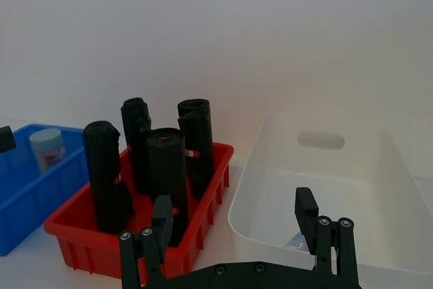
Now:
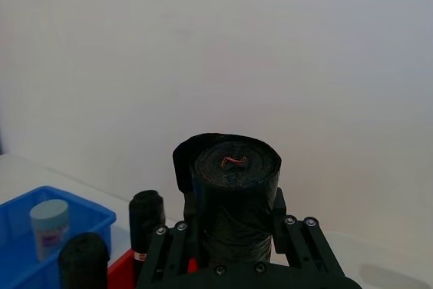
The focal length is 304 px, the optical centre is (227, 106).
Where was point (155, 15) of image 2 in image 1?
out of view
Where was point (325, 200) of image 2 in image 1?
[269, 96]
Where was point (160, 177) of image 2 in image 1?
hidden
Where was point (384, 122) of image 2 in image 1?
[305, 27]
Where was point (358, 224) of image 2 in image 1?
[294, 109]
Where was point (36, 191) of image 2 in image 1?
[25, 129]
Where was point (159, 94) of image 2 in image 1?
[124, 30]
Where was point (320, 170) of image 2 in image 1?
[263, 72]
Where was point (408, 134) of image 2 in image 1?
[322, 33]
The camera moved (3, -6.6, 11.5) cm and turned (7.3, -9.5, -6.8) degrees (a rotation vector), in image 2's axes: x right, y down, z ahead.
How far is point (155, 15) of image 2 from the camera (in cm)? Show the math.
In image 1: out of view, so can't triangulate
Estimated depth ≈ 48.3 cm
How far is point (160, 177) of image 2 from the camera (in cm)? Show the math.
In image 1: hidden, so can't triangulate
Estimated depth ≈ 56.0 cm
